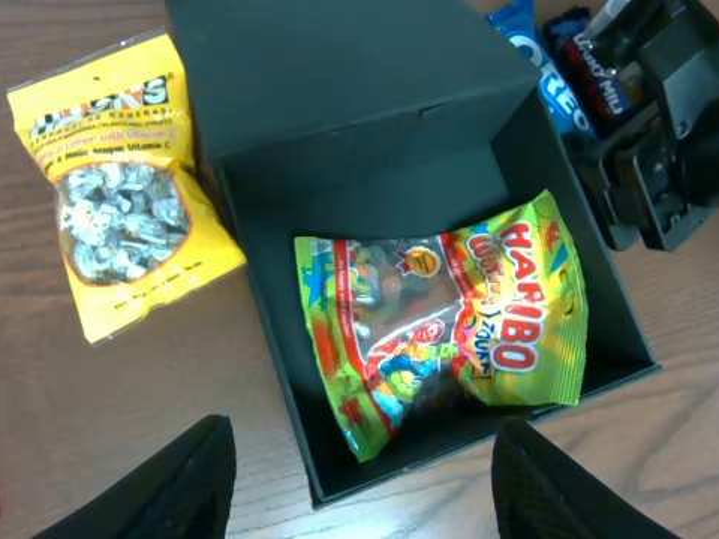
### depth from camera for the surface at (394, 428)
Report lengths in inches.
Approx. 10.7 inches

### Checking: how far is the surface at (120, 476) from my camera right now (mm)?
Approx. 288 millimetres

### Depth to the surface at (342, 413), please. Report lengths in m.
Approx. 0.269 metres

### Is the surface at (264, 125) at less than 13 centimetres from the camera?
No

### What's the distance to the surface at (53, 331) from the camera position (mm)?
Approx. 298 millimetres

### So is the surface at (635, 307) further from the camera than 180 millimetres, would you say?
Yes

